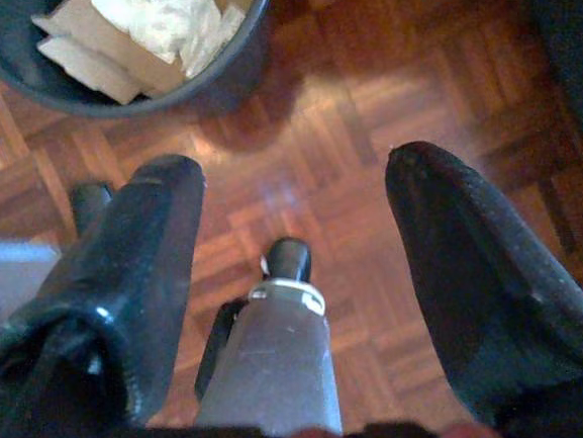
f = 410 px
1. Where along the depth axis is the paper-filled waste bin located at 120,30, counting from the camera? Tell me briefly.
Around 0.463 metres.
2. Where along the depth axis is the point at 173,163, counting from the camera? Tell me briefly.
Around 0.084 metres.
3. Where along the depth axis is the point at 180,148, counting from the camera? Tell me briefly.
Around 0.623 metres.
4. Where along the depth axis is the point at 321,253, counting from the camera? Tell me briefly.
Around 0.637 metres.
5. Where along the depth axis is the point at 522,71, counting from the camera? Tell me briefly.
Around 0.592 metres.
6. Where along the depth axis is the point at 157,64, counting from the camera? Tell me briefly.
Around 0.472 metres.
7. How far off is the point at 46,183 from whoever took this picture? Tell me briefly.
0.636 metres from the camera.
